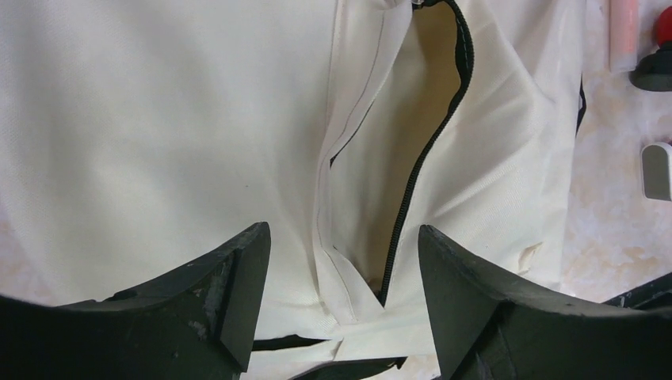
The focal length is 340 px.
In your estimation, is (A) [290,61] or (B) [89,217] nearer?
(B) [89,217]

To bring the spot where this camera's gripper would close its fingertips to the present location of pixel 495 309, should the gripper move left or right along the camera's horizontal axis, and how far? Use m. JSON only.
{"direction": "right", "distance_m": 0.033}

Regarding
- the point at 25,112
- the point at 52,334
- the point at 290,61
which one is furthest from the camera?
the point at 290,61

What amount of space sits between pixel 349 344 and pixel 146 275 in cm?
15.8

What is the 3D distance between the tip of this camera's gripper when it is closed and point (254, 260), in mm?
40

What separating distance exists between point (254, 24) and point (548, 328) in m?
0.218

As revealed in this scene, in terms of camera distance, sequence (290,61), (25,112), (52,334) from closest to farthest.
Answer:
(52,334)
(25,112)
(290,61)

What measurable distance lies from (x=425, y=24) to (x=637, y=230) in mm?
351

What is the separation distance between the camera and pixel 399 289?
0.232m

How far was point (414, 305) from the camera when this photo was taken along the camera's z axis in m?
0.249

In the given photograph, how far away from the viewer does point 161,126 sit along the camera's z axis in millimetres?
191

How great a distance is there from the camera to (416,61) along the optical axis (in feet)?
0.735

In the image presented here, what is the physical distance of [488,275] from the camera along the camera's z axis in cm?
8.9

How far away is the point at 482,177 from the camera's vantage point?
20.7 cm

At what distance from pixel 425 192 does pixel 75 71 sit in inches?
7.85

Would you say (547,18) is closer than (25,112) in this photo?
No

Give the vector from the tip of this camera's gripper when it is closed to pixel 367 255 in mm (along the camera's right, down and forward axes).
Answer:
(18, 26, 87)

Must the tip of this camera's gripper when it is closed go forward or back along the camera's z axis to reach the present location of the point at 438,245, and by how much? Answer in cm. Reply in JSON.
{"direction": "back", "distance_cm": 3.2}

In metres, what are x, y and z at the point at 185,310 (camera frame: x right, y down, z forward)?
(-0.033, 0.026, 0.072)

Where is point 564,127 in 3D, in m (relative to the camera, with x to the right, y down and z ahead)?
(0.180, -0.050, 0.273)

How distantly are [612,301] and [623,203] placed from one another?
11.1 cm

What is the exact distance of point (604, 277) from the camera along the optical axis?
373 mm

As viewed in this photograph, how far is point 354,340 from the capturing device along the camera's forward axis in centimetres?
26.9

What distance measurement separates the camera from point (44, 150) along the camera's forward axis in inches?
6.00

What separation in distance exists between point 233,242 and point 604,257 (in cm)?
41.4

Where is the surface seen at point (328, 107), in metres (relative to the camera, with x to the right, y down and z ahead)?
(-0.009, -0.055, 0.228)

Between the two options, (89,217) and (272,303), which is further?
(272,303)
